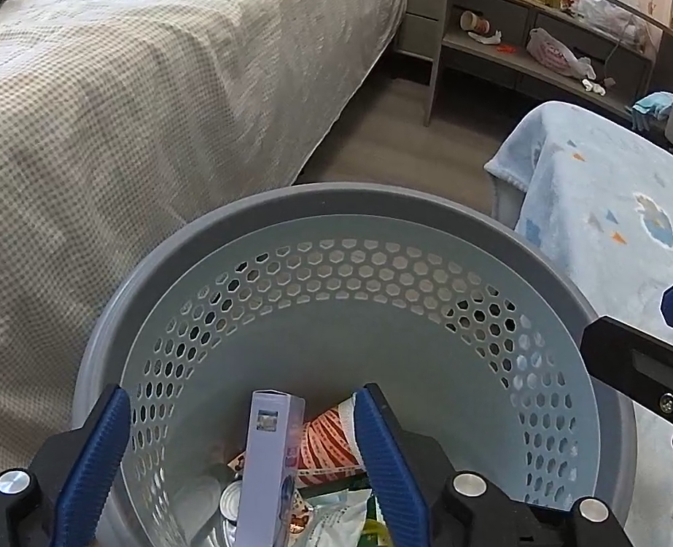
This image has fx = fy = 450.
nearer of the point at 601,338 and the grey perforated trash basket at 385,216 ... The point at 601,338
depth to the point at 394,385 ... 36 centimetres
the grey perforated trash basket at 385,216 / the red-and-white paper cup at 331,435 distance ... 18 centimetres
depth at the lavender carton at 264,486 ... 31 centimetres
